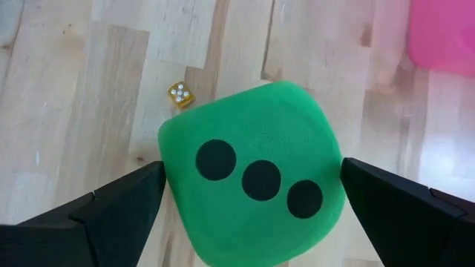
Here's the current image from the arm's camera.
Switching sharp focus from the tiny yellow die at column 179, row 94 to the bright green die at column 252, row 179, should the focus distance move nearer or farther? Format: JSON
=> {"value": "nearer"}
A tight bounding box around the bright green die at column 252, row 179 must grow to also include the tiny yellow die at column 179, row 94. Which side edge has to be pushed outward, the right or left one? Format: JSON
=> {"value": "left"}
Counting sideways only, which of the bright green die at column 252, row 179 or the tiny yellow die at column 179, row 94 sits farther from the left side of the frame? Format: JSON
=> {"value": "the bright green die"}
